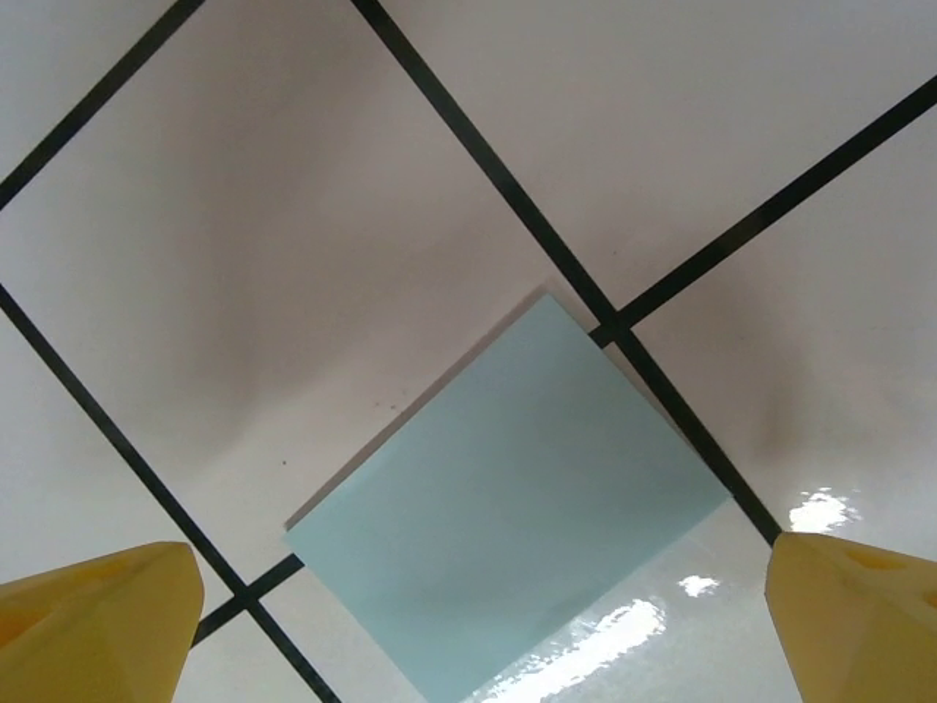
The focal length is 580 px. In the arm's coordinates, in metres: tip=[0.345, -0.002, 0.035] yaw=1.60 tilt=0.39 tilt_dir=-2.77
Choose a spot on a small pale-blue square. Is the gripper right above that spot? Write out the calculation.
Small pale-blue square: pixel (513, 513)
Where the gripper would land: (497, 512)
Gap right in the picture ≈ 0.003 m
Gap up in the picture ≈ 0.000 m
Picture right, in the arm's axes = (cos(yaw), sin(yaw)) = (cos(1.60), sin(1.60)) = (-0.029, 1.000)
Picture up, in the arm's axes = (-sin(yaw), cos(yaw)) = (-1.000, -0.029)
Move = gap right × picture right + gap up × picture up = 0.003 × (-0.029, 1.000) + 0.000 × (-1.000, -0.029) = (0.000, 0.003) m
New position = tip + move = (0.345, -0.002) + (0.000, 0.003) = (0.345, 0.001) m
Distance to move = √(0.000² + 0.003²) = 0.003 m
Lined up (within 0.02 m)? 0.003 < 0.02, so yes
